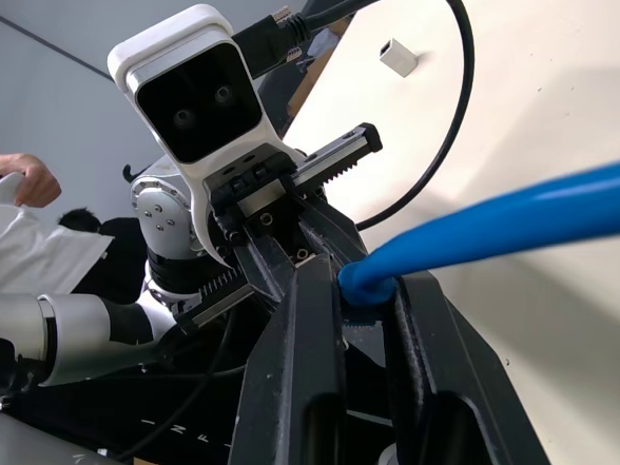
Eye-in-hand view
### Who's closer to the camera, the surface at (90, 273) or the surface at (586, 121)?
the surface at (586, 121)

### Range to the surface at (311, 193)? Answer in cm.
16.1cm

### How far is the surface at (616, 361) from me, looking through this camera? Answer in cm.
16.3cm

